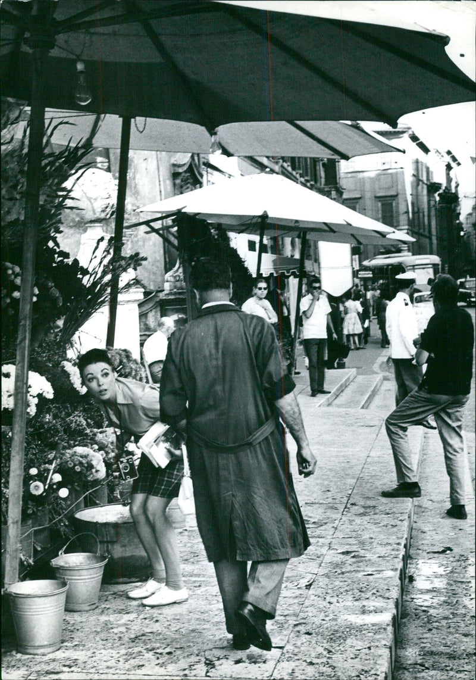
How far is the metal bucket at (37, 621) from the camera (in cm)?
364.8
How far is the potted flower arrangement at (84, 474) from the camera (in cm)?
448.4
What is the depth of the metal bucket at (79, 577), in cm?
415.2
